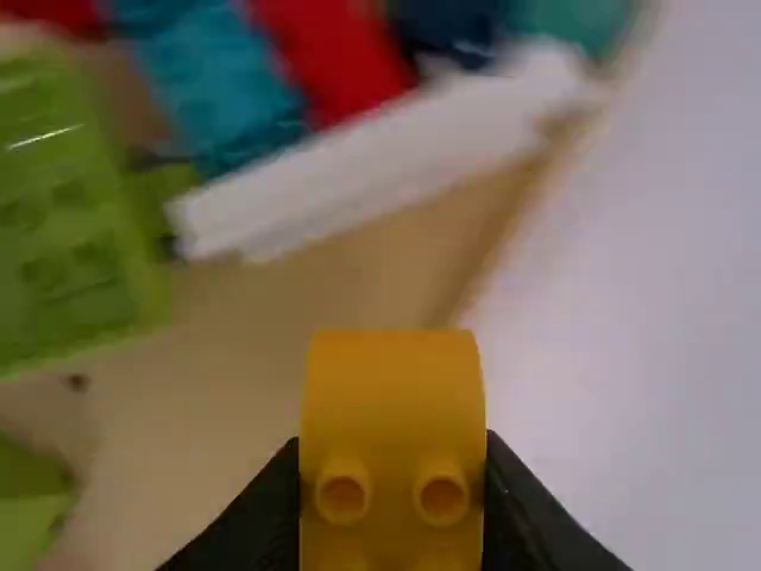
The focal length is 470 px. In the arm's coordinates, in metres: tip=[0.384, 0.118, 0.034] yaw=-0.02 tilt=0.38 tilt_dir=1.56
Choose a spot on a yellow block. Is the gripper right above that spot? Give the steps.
Yellow block: at (392, 399)
Going straight down, the gripper lands at: (393, 458)
Gap right in the picture ≈ 0.000 m
Gap up in the picture ≈ 0.016 m
Picture right, in the arm's axes = (cos(yaw), sin(yaw)) = (cos(-0.02), sin(-0.02)) = (1.000, -0.020)
Picture up, in the arm's axes = (-sin(yaw), cos(yaw)) = (0.020, 1.000)
Move = gap right × picture right + gap up × picture up = 0.000 × (1.000, -0.020) + 0.016 × (0.020, 1.000) = (0.000, 0.016) m
New position = tip + move = (0.384, 0.118) + (0.000, 0.016) = (0.384, 0.134) m
Length of the move = √(0.000² + 0.016²) = 0.016 m
Lined up (within 0.02 m)? 0.016 < 0.02, so yes
